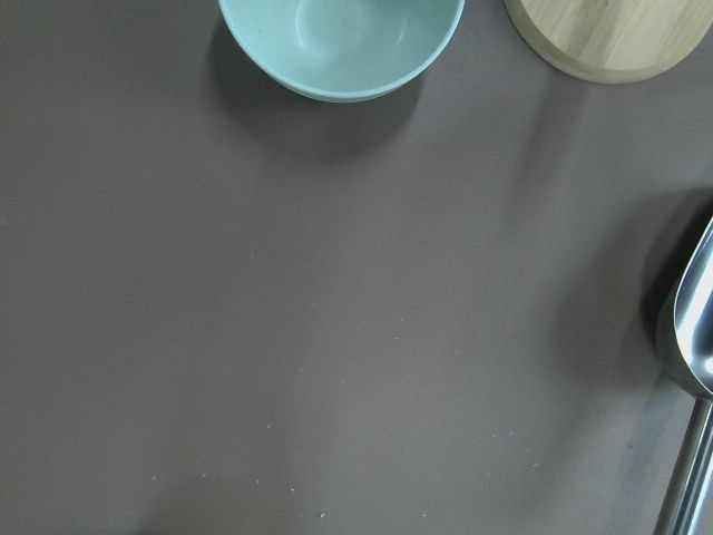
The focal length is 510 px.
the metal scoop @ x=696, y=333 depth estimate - 0.316 m.
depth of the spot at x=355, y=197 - 0.326 m.
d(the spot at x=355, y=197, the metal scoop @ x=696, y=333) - 0.226 m.
